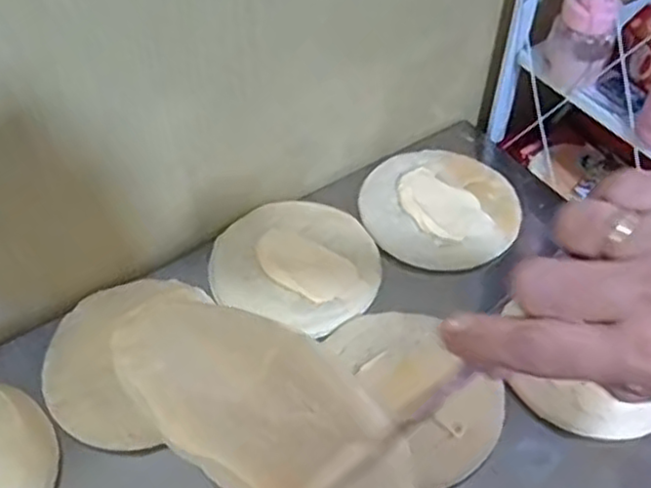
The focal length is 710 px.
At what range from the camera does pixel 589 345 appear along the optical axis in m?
0.233

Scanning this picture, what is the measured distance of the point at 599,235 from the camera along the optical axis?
9.36 inches

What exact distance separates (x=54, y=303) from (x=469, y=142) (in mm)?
602

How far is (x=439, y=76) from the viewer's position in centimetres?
99.6

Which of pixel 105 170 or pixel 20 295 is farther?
pixel 20 295

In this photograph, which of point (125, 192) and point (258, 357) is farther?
point (125, 192)

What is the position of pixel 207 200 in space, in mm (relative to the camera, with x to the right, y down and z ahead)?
(-143, -52, 860)

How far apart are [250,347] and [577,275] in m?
0.200

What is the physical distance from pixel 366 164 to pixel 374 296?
0.739ft

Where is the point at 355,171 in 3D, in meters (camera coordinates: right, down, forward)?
(0.041, -0.100, 0.976)

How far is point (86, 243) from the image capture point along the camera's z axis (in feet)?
2.531

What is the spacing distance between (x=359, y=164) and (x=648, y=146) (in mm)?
360

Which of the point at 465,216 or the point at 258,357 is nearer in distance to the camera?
the point at 258,357

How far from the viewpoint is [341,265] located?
0.849 meters

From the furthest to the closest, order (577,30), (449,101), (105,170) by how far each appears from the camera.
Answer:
(449,101) > (577,30) > (105,170)

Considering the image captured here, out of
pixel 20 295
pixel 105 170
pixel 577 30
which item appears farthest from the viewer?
pixel 577 30

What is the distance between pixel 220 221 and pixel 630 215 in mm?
693

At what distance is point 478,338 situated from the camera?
0.841ft

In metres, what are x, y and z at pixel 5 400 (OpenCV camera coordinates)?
(-0.329, 0.161, 0.733)

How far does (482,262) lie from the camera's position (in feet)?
2.848

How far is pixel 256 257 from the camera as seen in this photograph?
0.849 meters

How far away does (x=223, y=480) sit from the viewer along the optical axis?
0.299 meters

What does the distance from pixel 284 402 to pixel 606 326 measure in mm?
170
